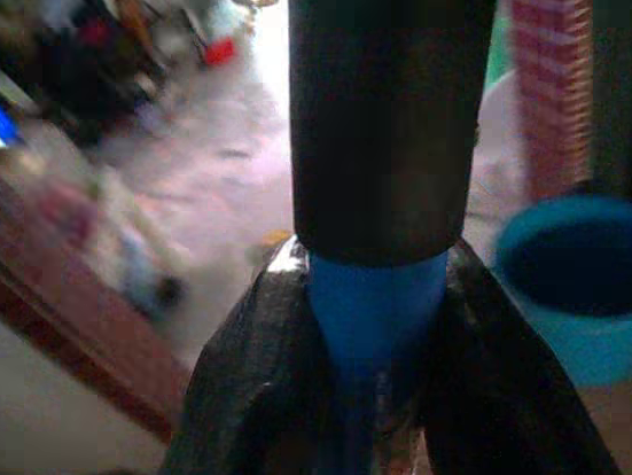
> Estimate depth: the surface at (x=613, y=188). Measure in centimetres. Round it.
approx. 87 centimetres
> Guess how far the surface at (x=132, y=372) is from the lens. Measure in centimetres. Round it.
approx. 81 centimetres
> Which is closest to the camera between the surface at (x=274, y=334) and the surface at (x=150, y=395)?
the surface at (x=274, y=334)
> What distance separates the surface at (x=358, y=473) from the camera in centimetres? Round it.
approx. 8 centimetres
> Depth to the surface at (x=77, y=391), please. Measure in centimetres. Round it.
approx. 79 centimetres
